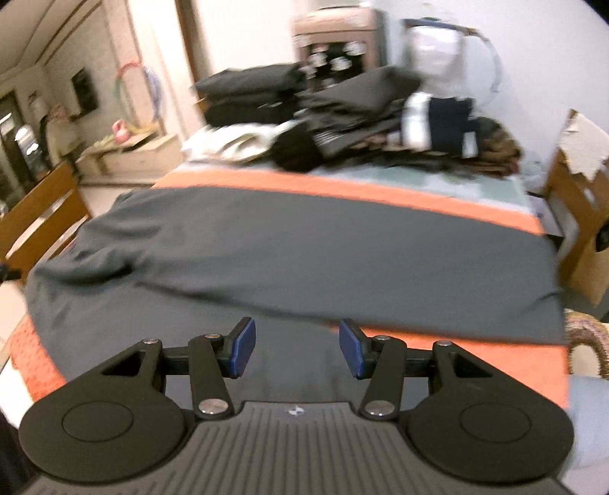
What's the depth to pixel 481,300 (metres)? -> ~0.262 m.
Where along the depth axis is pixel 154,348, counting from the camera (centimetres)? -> ~8.1 cm.
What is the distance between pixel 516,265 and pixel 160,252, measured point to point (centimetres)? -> ~48.0 cm.
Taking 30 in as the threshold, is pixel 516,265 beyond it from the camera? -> Nope.
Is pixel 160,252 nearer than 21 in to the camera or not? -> Yep.
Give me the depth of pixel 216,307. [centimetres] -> ~31.4 cm.
